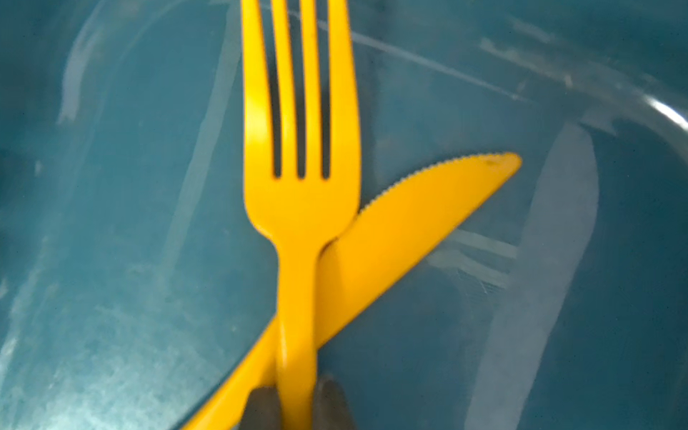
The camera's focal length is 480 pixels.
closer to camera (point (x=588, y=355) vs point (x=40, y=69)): point (x=40, y=69)
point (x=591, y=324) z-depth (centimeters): 9.9
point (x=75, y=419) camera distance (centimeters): 9.9
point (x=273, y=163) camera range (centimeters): 8.8
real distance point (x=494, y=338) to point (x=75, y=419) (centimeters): 8.4
